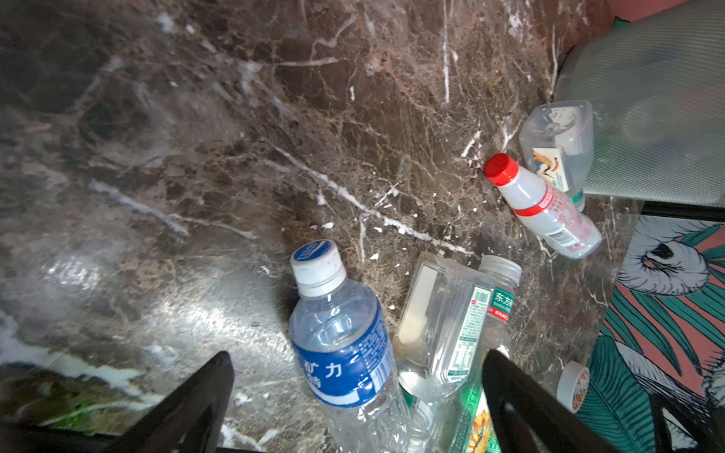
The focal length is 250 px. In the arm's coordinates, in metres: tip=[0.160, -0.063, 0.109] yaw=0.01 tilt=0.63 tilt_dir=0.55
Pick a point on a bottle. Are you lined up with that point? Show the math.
Bottle: pixel (338, 334)
Spot straight below the gripper: (274, 275)
Gap right in the picture ≈ 0.020 m
Gap up in the picture ≈ -0.020 m
Picture right, in the arm's axes = (cos(yaw), sin(yaw)) = (cos(0.01), sin(0.01)) = (1.000, 0.010)
Picture up, in the arm's axes = (-sin(yaw), cos(yaw)) = (-0.010, 1.000)
Move = gap right * picture right + gap up * picture up = 0.020 * (1.000, 0.010) + (-0.020) * (-0.010, 1.000) = (0.020, -0.020) m
Goal = tip + move = (0.160, -0.063) + (0.020, -0.020) = (0.180, -0.083) m
Length of the move = sqrt(0.020^2 + (-0.020)^2) = 0.028 m
Lined up (within 0.02 m)? 0.028 >= 0.02, so no
